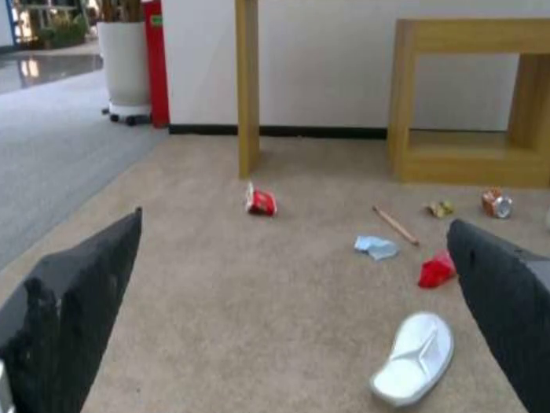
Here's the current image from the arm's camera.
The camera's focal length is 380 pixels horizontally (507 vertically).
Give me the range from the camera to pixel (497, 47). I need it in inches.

55.3 in

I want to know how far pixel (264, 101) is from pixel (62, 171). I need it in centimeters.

104.2 cm

